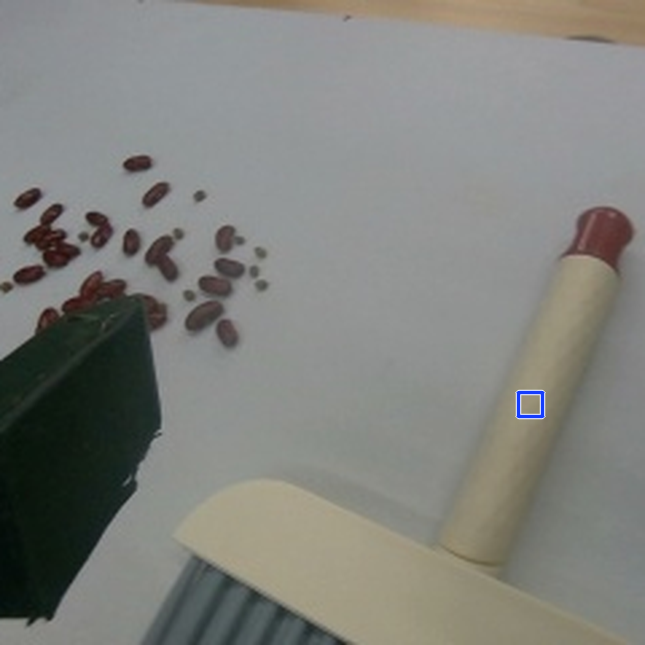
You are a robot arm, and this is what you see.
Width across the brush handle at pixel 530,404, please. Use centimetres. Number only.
2.2
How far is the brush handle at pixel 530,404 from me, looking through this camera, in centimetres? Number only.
19.9
